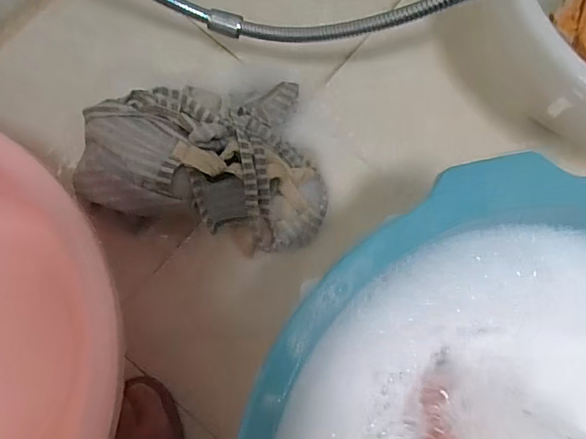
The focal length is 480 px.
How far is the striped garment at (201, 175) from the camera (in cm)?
45.1
